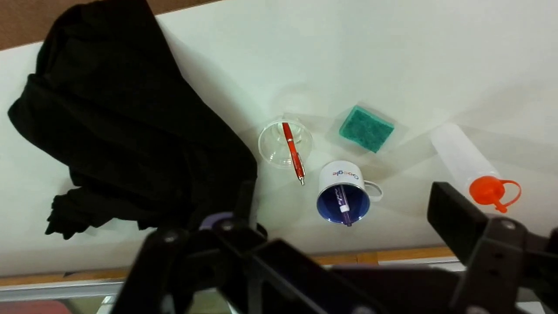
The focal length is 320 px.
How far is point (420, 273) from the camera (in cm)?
9.4
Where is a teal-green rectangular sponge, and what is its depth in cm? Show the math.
Pixel: (365, 129)
Endpoints: (346, 119), (385, 140)
Size in the image = sqrt((385 - 346)^2 + (140 - 119)^2) = 44 px
Physical size ≈ 8.4 cm
Depth = focal length * physical size / size in the image = 320 * 8.4 / 44 = 61.1 cm
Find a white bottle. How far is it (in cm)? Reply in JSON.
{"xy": [475, 175], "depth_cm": 46.0}
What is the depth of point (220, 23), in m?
0.52
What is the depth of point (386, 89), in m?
0.56
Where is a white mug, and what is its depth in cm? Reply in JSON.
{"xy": [340, 173], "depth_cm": 59.4}
